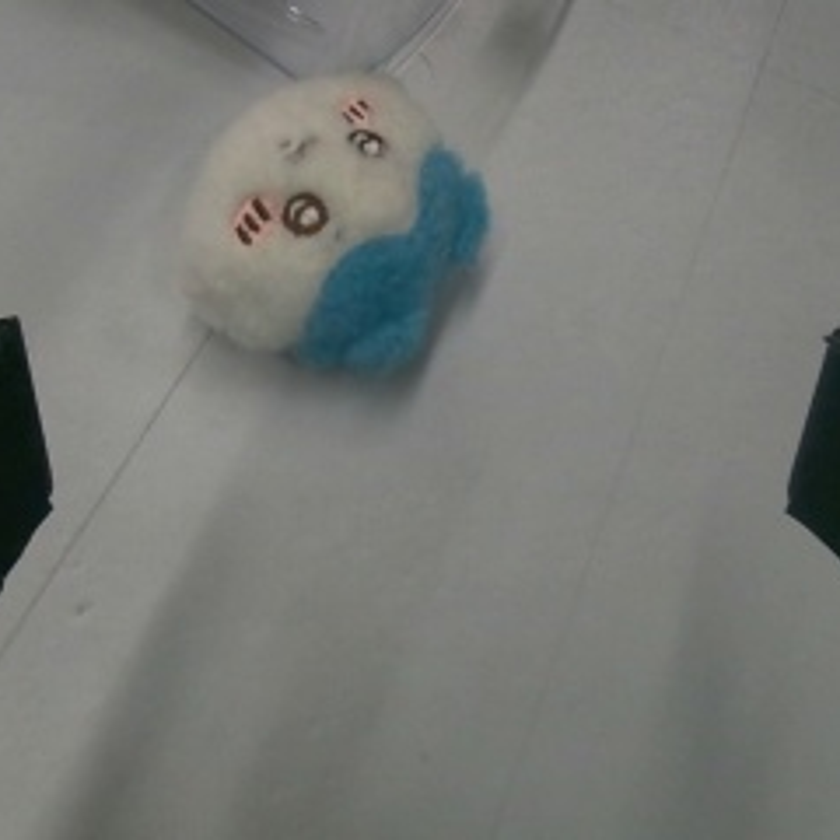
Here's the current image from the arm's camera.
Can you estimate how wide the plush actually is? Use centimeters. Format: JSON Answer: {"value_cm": 5.1}
